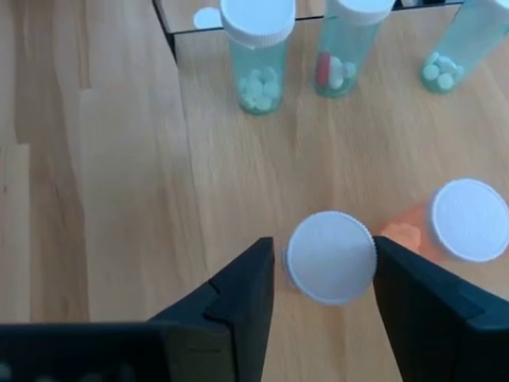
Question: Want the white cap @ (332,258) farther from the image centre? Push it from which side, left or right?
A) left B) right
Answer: A

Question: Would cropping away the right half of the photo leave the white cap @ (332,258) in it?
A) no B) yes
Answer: A

